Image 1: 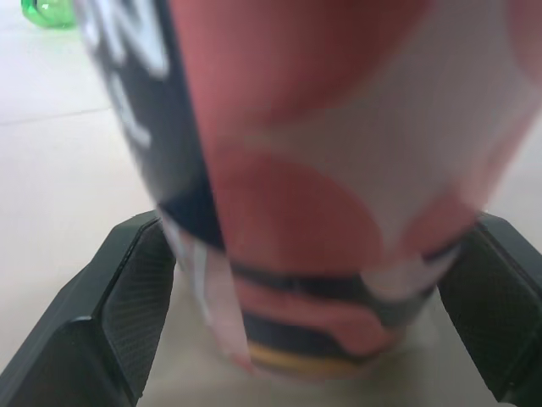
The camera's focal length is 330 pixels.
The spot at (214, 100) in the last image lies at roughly 5 cm from the camera.
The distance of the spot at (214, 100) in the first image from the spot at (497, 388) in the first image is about 8 cm.
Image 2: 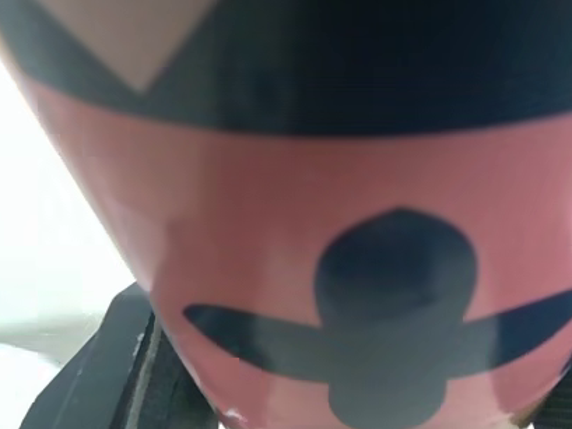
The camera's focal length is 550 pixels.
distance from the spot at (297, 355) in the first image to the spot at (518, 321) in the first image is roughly 4 cm
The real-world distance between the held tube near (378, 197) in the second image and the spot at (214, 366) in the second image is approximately 3 cm.
